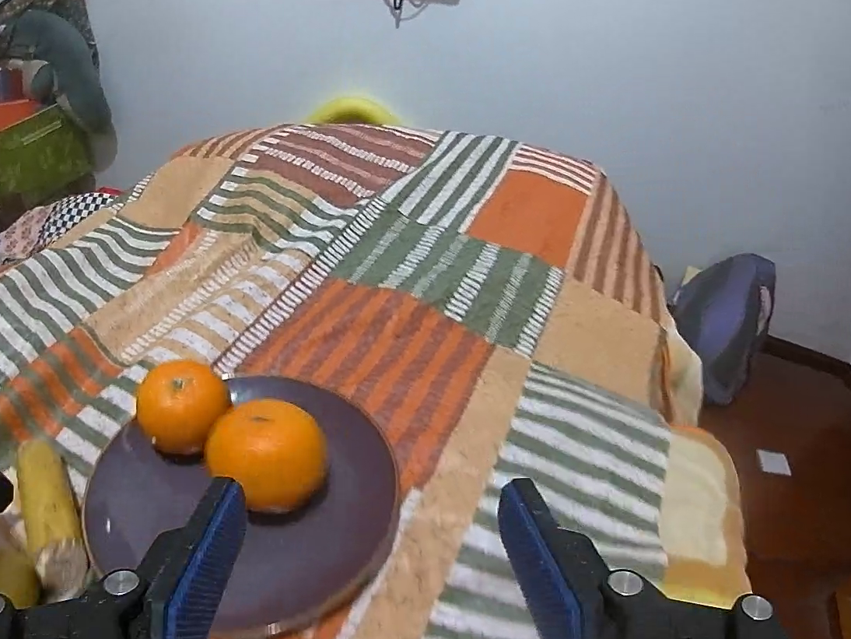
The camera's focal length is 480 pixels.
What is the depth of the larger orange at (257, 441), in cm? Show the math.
Physical size ≈ 6.5 cm
Endpoints: (227, 414), (314, 493)
Apparent size = sqrt((314 - 227)^2 + (493 - 414)^2) = 118 px
Depth = focal length * physical size / apparent size = 480 * 6.5 / 118 = 26.4 cm
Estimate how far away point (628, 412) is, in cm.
33.8
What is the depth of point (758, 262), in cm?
98.3
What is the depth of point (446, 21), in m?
0.983
